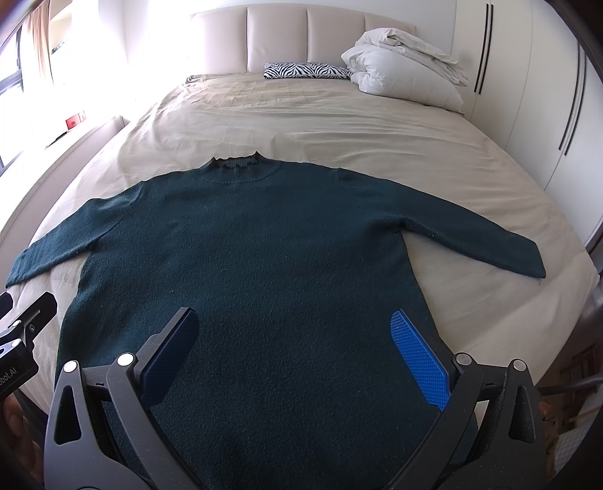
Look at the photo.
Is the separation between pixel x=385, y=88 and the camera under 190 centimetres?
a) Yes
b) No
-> a)
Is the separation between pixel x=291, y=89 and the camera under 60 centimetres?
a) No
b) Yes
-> a)
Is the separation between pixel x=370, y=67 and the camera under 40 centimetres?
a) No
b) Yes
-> a)
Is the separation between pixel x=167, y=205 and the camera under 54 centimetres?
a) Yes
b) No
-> a)
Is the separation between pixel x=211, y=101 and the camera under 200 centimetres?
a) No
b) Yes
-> b)
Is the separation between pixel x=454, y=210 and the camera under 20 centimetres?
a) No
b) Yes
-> a)
